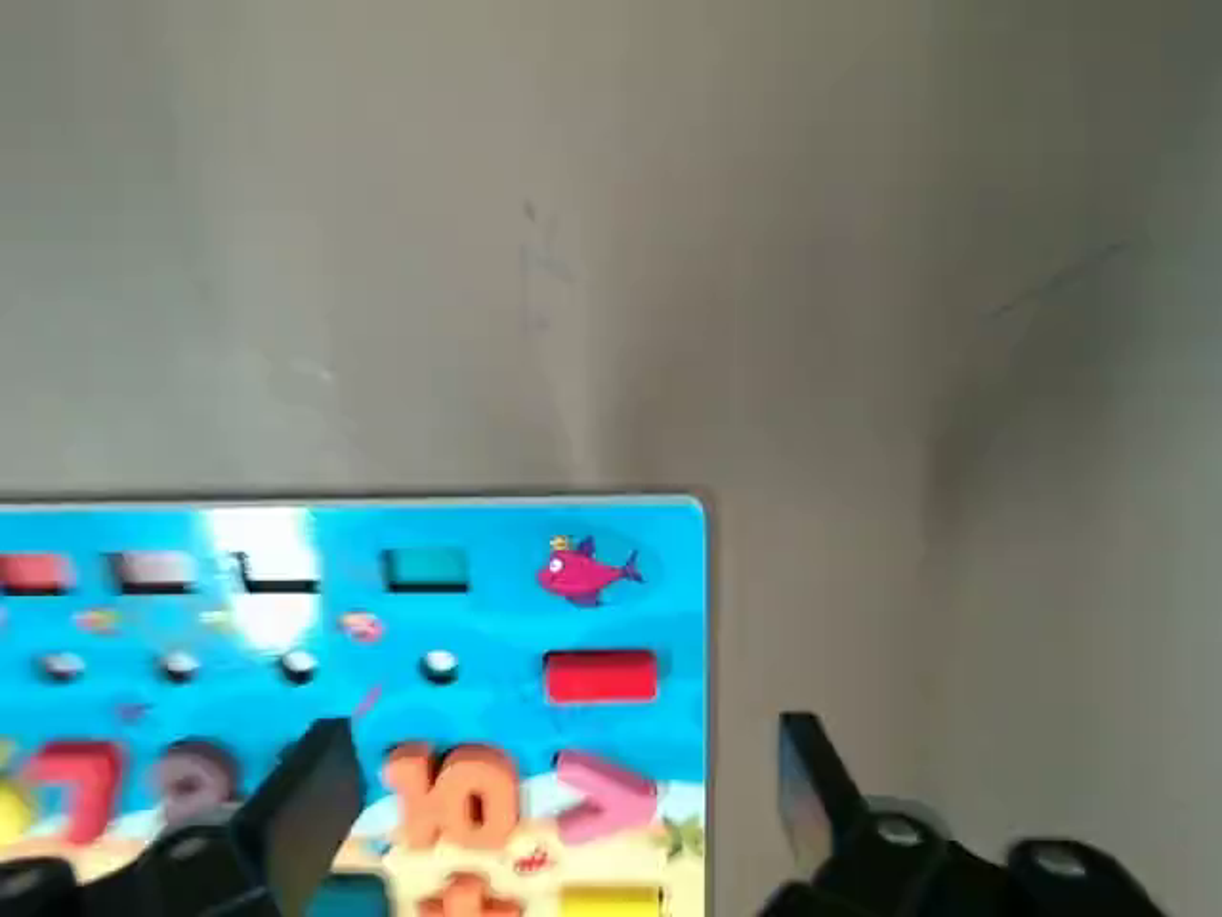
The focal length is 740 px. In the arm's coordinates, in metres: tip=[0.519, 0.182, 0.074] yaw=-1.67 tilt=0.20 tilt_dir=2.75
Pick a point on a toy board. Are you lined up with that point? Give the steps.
Toy board: at (506, 648)
Spot straight below the gripper: (598, 573)
Offset right in the image: about -0.029 m
Offset up in the image: about -0.027 m
Image right, in the arm's axes = (cos(yaw), sin(yaw)) = (cos(-1.67), sin(-1.67)) = (-0.099, -0.995)
Image up, in the arm's axes = (-sin(yaw), cos(yaw)) = (0.995, -0.099)
Move = offset right * image right + offset up * image up = -0.029 * (-0.099, -0.995) + (-0.027) * (0.995, -0.099) = (-0.024, 0.032) m
New position = tip + move = (0.519, 0.182) + (-0.024, 0.032) = (0.495, 0.214) m
Length of the move = sqrt((-0.024)^2 + 0.032^2) = 0.040 m
Lined up (within 0.02 m)? 0.040 >= 0.02, so no
